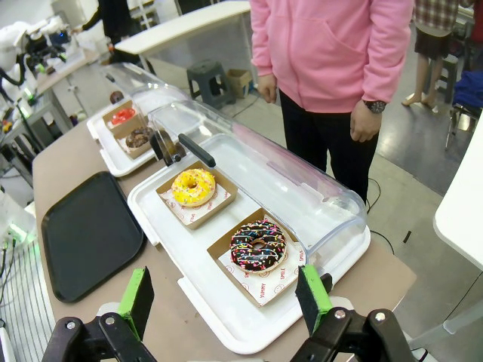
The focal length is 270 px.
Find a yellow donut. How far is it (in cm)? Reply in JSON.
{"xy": [193, 186], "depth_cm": 58.0}
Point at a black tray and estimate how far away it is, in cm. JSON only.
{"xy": [93, 235], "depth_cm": 57.6}
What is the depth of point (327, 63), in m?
0.640
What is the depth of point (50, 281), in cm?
49.5
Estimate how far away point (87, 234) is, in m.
0.583
